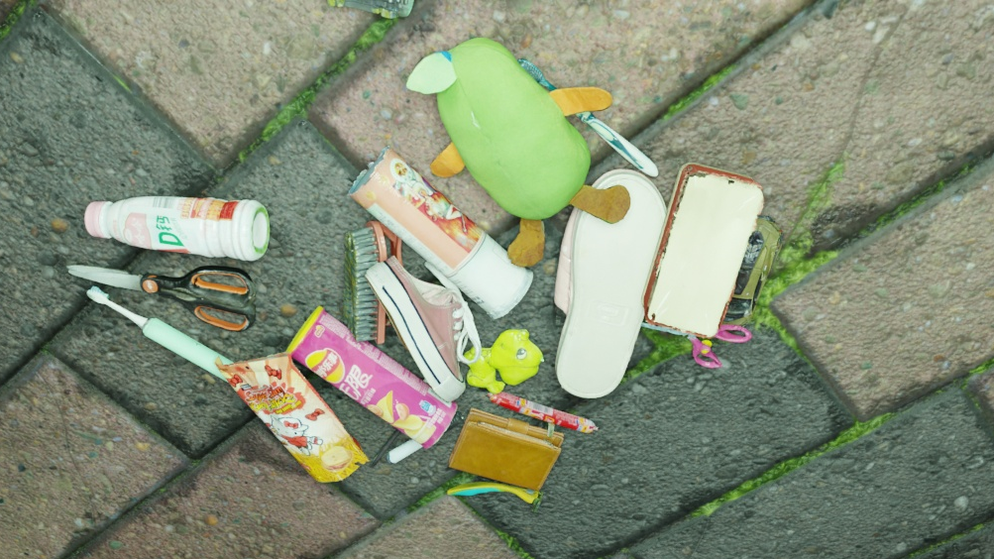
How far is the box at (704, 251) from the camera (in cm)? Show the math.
Edge pixels: (726, 171), (678, 333)
Real size across the view ≈ 17.5 cm
Apparent size = √((726 - 678)² + (333 - 171)²) = 169 px
Focal length ≈ 910 px
Distance = focal length × real size / apparent size = 910 × 17.5 / 169 = 94.2 cm
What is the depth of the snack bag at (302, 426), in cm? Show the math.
Edge pixels: (248, 360), (343, 480)
Real size across the view ≈ 19.2 cm
Apparent size = √((343 - 248)² + (480 - 360)²) = 153 px
Distance = focal length × real size / apparent size = 910 × 19.2 / 153 = 114.2 cm
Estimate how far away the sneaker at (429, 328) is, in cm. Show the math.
Edge pixels: (390, 257), (465, 390)
Real size across the view ≈ 17.6 cm
Apparent size = √((465 - 390)² + (390 - 257)²) = 153 px
Distance = focal length × real size / apparent size = 910 × 17.6 / 153 = 104.7 cm
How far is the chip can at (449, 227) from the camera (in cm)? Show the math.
Edge pixels: (365, 169), (517, 303)
Real size across the view ≈ 22.4 cm
Apparent size = √((517 - 365)² + (303 - 169)²) = 203 px
Distance = focal length × real size / apparent size = 910 × 22.4 / 203 = 100.4 cm
